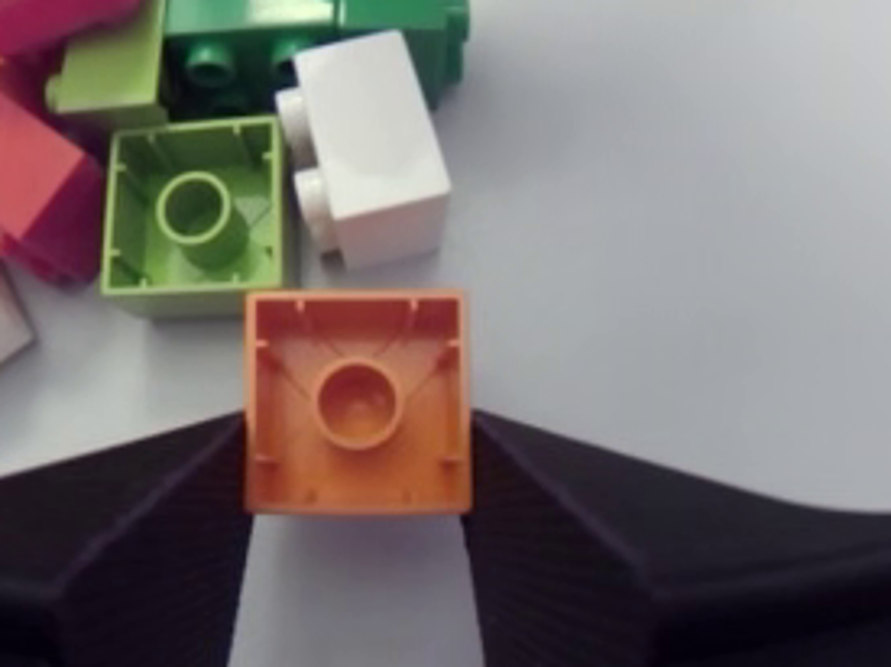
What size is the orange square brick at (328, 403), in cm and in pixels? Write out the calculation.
Physical span ≈ 3.2 cm
Endpoints: (247, 403), (468, 403)
Span in the image = 468 − 247 = 221 px
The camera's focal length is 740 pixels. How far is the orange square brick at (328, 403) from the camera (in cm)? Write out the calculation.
Depth = focal length × physical span ÷ span in the image = 740 × 3.2 ÷ 221 = 10.7 cm
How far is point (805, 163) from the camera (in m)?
0.145
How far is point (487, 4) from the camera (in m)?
0.161
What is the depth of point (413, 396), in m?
0.106
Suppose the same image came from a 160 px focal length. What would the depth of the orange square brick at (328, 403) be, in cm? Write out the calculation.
Depth = focal length × physical span ÷ span in the image = 160 × 3.2 ÷ 221 = 2.3 cm
